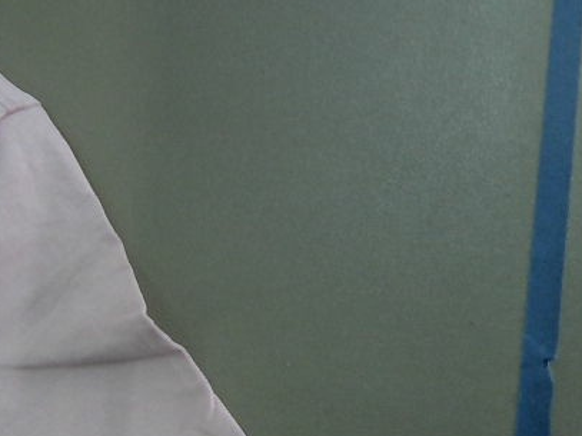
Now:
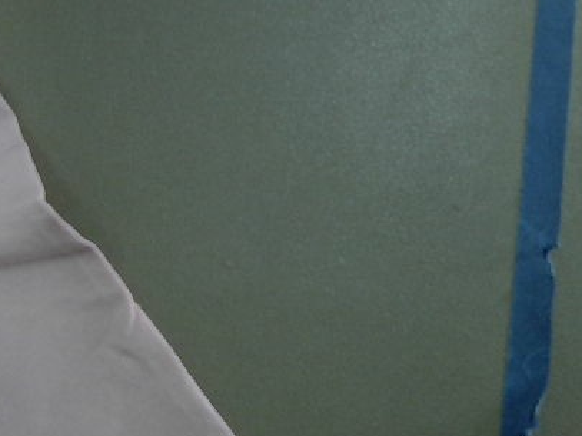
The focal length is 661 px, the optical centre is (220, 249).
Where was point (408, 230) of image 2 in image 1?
[432, 341]
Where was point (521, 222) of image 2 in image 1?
[525, 336]
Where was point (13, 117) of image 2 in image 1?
[121, 245]
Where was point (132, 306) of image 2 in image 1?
[212, 397]
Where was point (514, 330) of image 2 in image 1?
[519, 426]
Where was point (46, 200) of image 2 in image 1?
[147, 314]
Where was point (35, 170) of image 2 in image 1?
[137, 286]
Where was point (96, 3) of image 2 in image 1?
[185, 153]
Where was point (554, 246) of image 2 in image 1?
[552, 358]
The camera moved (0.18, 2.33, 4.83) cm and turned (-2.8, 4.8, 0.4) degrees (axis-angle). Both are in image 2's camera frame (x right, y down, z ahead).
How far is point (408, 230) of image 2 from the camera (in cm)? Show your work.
Match in image 1: (432, 341)
Lens distortion: small
Without the rotation = (432, 341) rotated by (2.8, -4.8, -0.4) degrees = (372, 305)
Parallax in y = 305 - 230 = 75 px
Pixels from centre = 305 - 249 = 56 px
Depth = (focal length * move down - pixels from centre * move ahead) / parallax = (661 * 2.33 - 56 * 4.83) / 75 = (1540.13 - 270.48) / 75 = 1269.65 / 75 = 16.9 cm
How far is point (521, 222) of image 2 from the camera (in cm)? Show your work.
Match in image 1: (525, 336)
Lens distortion: small
Without the rotation = (525, 336) rotated by (2.8, -4.8, -0.4) degrees = (459, 299)
Parallax in y = 299 - 222 = 77 px
Pixels from centre = 299 - 249 = 50 px
Depth = (focal length * move down - pixels from centre * move ahead) / parallax = (661 * 2.33 - 50 * 4.83) / 77 = (1540.13 - 241.5) / 77 = 1298.63 / 77 = 16.9 cm
